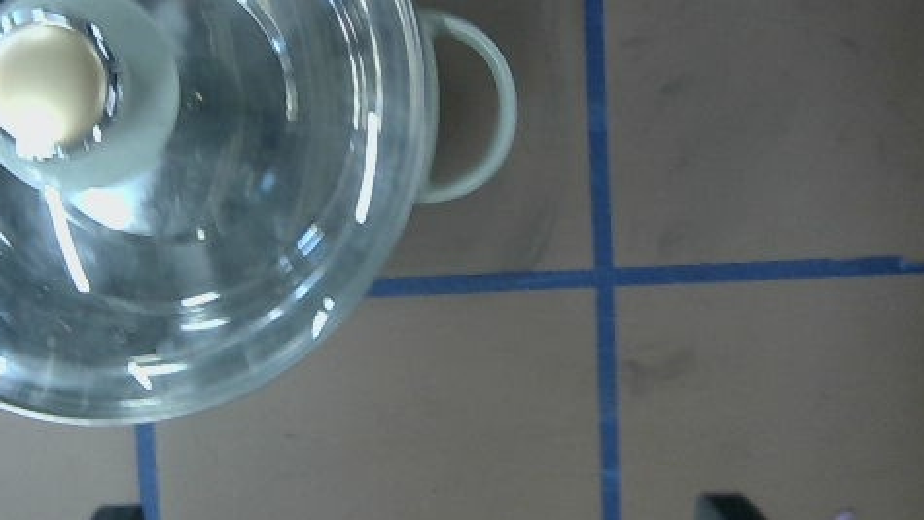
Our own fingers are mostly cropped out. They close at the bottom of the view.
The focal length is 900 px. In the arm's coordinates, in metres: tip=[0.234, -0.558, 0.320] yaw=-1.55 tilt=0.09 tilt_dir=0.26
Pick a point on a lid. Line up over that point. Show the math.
Lid: at (102, 69)
Where the gripper would land: (385, 290)
Offset right in the image ≈ -0.094 m
Offset up in the image ≈ 0.098 m
Image right, in the arm's axes = (cos(yaw), sin(yaw)) = (cos(-1.55), sin(-1.55)) = (0.021, -1.000)
Image up, in the arm's axes = (-sin(yaw), cos(yaw)) = (1.000, 0.021)
Move = offset right · image right + offset up · image up = -0.094 · (0.021, -1.000) + 0.098 · (1.000, 0.021) = (0.096, 0.096) m
New position = tip + move = (0.234, -0.558) + (0.096, 0.096) = (0.330, -0.462) m
Length of the move = √(0.096² + 0.096²) = 0.136 m
Lined up before moving (within 0.02 m)? 0.136 ≥ 0.02, so no
